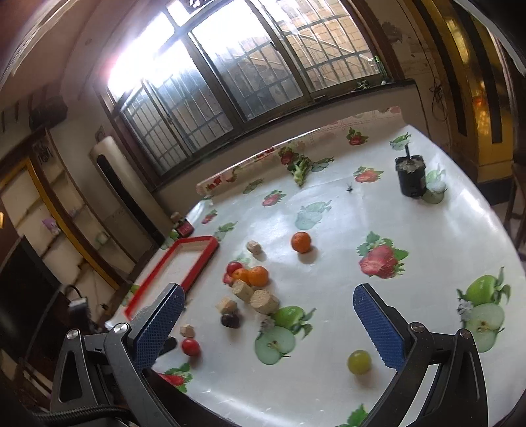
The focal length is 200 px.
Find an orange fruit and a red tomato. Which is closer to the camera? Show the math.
Orange fruit: pixel (300, 242), depth ≈ 33.6 cm
Red tomato: pixel (190, 347), depth ≈ 26.1 cm
Comparison: 26.1 < 33.6
Answer: red tomato
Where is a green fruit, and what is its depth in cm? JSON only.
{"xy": [273, 344], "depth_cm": 23.6}
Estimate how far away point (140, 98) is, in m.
1.536
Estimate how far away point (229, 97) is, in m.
1.402
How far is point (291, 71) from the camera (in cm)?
113.1
